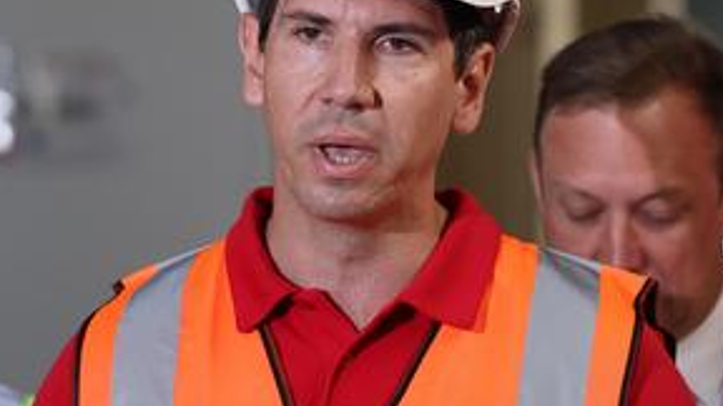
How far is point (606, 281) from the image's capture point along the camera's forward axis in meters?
2.65

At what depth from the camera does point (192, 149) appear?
21.7ft

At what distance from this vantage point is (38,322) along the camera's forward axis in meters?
6.57

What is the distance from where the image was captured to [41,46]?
22.0 ft

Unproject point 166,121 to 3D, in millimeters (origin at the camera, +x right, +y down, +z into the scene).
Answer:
(-535, -224, 6646)

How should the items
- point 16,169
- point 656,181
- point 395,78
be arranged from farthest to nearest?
1. point 16,169
2. point 656,181
3. point 395,78

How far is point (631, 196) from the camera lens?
10.4ft

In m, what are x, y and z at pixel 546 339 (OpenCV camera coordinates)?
(0.20, 0.15, 2.61)

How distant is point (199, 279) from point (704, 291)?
2.76 ft

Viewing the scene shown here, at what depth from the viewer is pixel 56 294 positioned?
6.56 meters

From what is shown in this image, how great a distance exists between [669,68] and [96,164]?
140 inches

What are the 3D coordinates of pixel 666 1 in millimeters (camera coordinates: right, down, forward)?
(1330, -881, 10576)

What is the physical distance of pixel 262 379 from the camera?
2589 mm

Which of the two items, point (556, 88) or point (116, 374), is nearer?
point (116, 374)

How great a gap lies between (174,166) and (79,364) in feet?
13.2

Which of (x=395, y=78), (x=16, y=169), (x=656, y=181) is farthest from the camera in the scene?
(x=16, y=169)

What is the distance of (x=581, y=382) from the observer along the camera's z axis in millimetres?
2552

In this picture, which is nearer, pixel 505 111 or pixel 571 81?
pixel 571 81

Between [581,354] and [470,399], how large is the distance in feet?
0.42

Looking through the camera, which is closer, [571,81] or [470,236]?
[470,236]

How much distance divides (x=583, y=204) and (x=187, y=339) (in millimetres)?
749

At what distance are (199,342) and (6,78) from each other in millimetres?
4164

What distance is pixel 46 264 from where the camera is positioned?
6575 millimetres
